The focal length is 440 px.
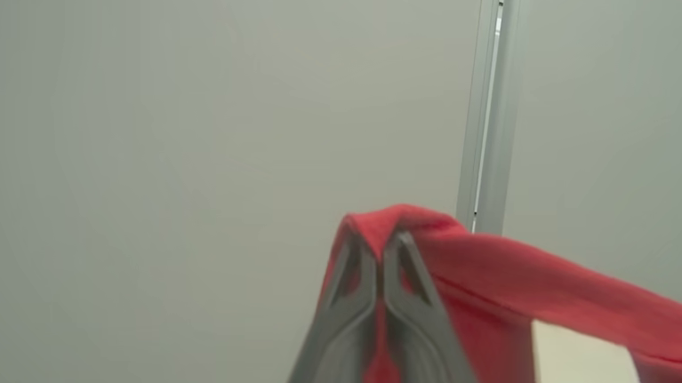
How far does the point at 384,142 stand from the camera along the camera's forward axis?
538 mm

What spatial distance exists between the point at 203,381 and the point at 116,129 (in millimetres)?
301

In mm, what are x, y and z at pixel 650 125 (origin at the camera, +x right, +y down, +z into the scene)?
(468, -101, 616)

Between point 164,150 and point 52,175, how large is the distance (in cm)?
10.9

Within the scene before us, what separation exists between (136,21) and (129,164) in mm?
146

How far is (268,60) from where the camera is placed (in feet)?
1.641

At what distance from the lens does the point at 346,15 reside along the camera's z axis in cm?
51.7

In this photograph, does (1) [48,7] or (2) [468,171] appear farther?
(2) [468,171]

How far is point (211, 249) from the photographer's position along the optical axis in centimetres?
51.5

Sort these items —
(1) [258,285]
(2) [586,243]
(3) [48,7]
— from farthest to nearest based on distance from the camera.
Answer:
(2) [586,243] > (1) [258,285] > (3) [48,7]

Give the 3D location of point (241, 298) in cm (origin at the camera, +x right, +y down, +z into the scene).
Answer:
(-11.7, 12.8, 52.9)

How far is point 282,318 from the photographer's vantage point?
54.2 centimetres

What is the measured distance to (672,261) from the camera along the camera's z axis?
0.644 metres

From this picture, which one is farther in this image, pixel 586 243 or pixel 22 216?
pixel 586 243

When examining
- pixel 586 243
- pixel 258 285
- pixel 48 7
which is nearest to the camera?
pixel 48 7

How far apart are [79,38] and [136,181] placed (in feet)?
0.489

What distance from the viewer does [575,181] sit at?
599mm

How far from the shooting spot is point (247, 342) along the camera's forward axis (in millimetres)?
534

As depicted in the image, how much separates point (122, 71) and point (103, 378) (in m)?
0.332

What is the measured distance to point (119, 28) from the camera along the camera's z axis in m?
0.460

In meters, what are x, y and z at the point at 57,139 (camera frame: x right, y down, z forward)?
(-0.283, -0.052, 0.465)

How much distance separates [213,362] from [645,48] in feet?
2.416
